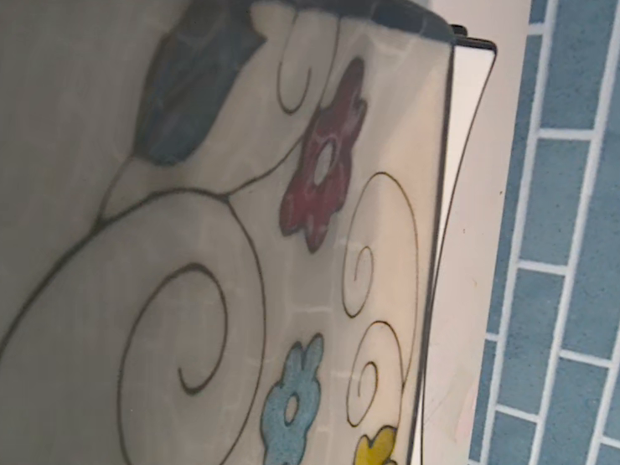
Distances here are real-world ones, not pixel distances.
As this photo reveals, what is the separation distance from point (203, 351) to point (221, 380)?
11mm

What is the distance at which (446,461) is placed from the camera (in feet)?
1.416

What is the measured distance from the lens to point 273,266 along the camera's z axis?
0.452ft

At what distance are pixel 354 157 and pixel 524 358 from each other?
1.247 ft

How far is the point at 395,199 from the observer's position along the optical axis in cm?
18.8

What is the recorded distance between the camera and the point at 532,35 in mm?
439

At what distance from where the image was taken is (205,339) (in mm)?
120

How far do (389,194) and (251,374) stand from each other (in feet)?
0.243

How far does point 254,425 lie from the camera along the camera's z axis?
140 millimetres

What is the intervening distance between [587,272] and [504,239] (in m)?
0.063

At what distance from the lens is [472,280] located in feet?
1.337

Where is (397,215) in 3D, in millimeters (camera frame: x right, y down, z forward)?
(27, -3, 190)

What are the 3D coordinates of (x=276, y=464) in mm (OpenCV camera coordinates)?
(-10, 62, 152)

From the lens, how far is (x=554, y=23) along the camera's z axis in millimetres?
431

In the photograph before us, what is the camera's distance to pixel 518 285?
474 mm

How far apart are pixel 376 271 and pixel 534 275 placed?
320mm

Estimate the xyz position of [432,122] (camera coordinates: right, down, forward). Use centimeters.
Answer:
(3.9, -3.1, 20.0)
